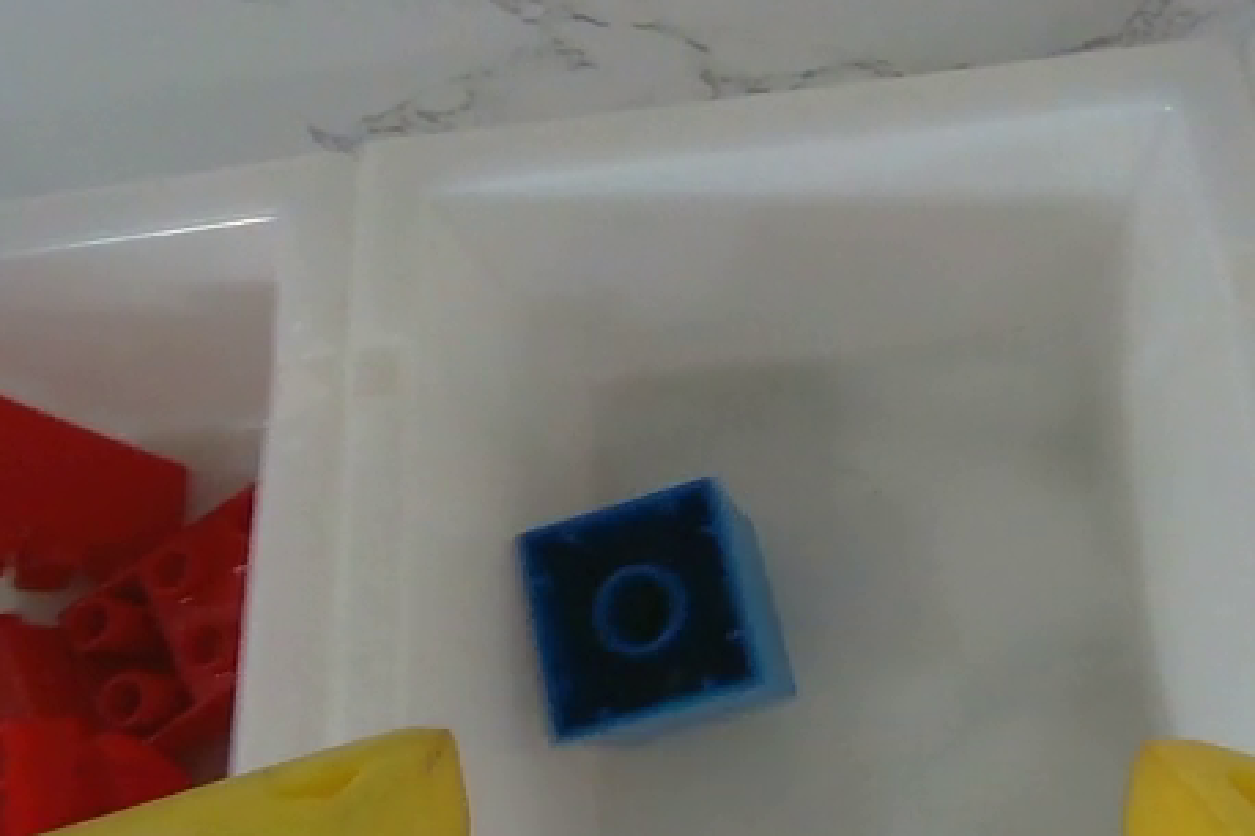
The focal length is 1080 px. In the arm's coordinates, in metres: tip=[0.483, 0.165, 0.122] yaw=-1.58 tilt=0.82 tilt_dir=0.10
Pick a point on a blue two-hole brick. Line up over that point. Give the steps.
Blue two-hole brick: at (659, 634)
Spot straight below the gripper: (864, 804)
Gap right in the image ≈ -0.028 m
Gap up in the image ≈ 0.024 m
Image right, in the arm's axes = (cos(yaw), sin(yaw)) = (cos(-1.58), sin(-1.58)) = (-0.009, -1.000)
Image up, in the arm's axes = (-sin(yaw), cos(yaw)) = (1.000, -0.009)
Move = gap right × image right + gap up × image up = -0.028 × (-0.009, -1.000) + 0.024 × (1.000, -0.009) = (0.024, 0.028) m
Target = tip + move = (0.483, 0.165) + (0.024, 0.028) = (0.507, 0.193) m
Length of the move = √(0.024² + 0.028²) = 0.037 m
Lined up before moving (within 0.02 m)? 0.037 ≥ 0.02, so no
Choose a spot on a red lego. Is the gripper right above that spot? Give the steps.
Red lego: at (36, 497)
Spot straight below the gripper: (864, 804)
Gap right in the image ≈ -0.136 m
Gap up in the image ≈ 0.047 m
Image right, in the arm's axes = (cos(yaw), sin(yaw)) = (cos(-1.58), sin(-1.58)) = (-0.009, -1.000)
Image up, in the arm's axes = (-sin(yaw), cos(yaw)) = (1.000, -0.009)
Move = gap right × image right + gap up × image up = -0.136 × (-0.009, -1.000) + 0.047 × (1.000, -0.009) = (0.048, 0.136) m
Target = tip + move = (0.483, 0.165) + (0.048, 0.136) = (0.531, 0.301) m
Length of the move = √(0.048² + 0.136²) = 0.144 m
Lined up (within 0.02 m)? 0.144 ≥ 0.02, so no
